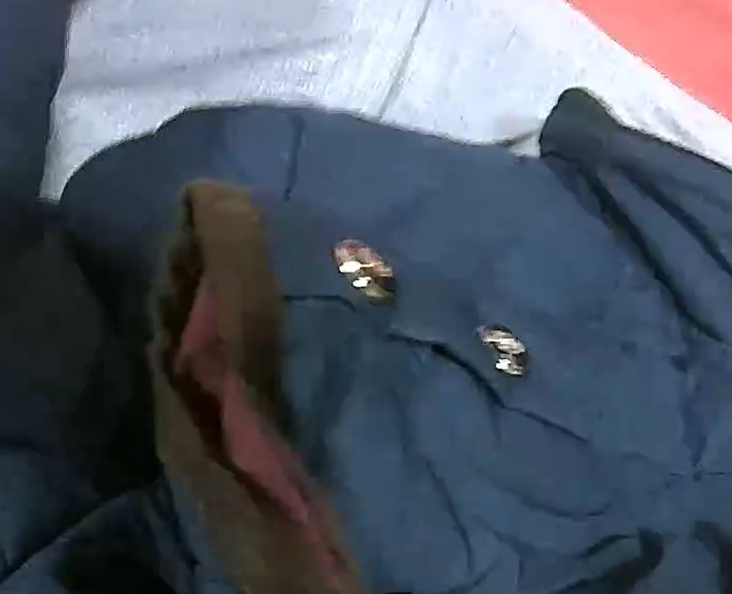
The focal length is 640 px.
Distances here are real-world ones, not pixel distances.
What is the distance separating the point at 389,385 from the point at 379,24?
233 mm

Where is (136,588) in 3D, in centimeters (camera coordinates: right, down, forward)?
(-3.7, 4.6, 8.9)

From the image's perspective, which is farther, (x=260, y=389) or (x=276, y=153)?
(x=276, y=153)

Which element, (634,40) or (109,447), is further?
(634,40)

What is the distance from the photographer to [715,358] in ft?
0.637

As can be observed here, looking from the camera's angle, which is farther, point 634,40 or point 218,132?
point 634,40

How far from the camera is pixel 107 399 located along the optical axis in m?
0.107

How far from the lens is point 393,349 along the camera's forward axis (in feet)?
0.412

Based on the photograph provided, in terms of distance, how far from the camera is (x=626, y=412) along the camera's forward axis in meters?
0.152

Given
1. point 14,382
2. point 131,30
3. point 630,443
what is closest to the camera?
point 14,382

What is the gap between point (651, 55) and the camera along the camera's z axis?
48.8cm

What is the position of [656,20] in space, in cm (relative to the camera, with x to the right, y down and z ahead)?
(25.8, -26.3, 48.9)

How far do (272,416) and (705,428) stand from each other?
13.0 cm

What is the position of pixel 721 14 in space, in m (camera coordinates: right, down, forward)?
(0.331, -0.288, 0.488)

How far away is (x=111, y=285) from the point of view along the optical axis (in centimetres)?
12.8

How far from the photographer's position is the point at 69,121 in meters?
0.211

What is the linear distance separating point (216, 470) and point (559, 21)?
0.380 m

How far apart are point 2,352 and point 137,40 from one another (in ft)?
0.748

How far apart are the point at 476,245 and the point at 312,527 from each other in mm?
113

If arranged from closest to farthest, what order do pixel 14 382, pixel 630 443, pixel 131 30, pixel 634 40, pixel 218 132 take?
pixel 14 382 → pixel 630 443 → pixel 218 132 → pixel 131 30 → pixel 634 40

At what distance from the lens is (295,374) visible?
0.370 feet

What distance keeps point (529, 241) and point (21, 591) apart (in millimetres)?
170

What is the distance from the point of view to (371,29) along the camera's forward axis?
0.294m
